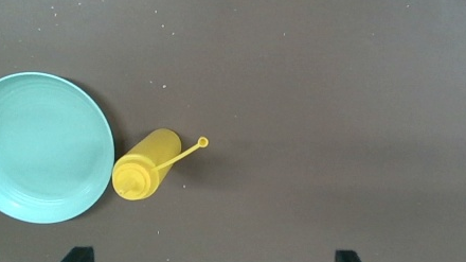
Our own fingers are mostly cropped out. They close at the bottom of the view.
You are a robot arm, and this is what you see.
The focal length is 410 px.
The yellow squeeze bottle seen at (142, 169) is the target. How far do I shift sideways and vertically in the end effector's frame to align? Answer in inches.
left 3.4 in and down 1.0 in
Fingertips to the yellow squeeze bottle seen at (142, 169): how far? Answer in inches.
9.9 in
